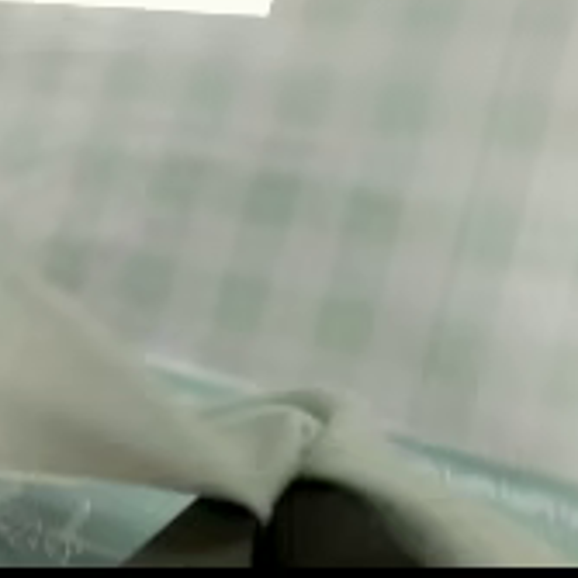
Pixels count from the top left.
The z-distance from the camera to the spot at (195, 226) is 0.605 meters.
In camera coordinates, the spot at (517, 205) has a depth of 0.540 meters.
The spot at (403, 430) lies at roughly 0.517 meters from the camera.
The distance from the camera to the spot at (237, 250) is 0.589 meters.
